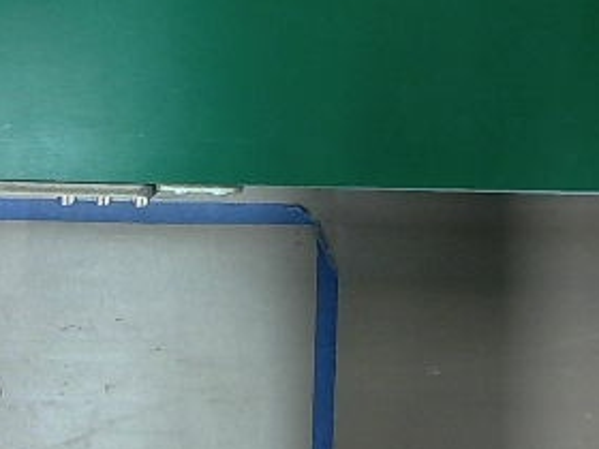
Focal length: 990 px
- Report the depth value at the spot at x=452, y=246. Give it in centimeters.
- That's 45.9 centimeters.
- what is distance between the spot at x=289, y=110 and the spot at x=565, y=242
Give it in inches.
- 6.3 inches or so.
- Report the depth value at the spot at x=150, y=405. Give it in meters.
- 0.469 meters or so.
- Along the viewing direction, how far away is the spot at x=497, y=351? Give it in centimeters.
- The depth is 46.8 centimeters.
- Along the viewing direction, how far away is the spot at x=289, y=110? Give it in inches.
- It's about 15.0 inches away.
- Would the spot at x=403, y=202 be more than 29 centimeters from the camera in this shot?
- yes
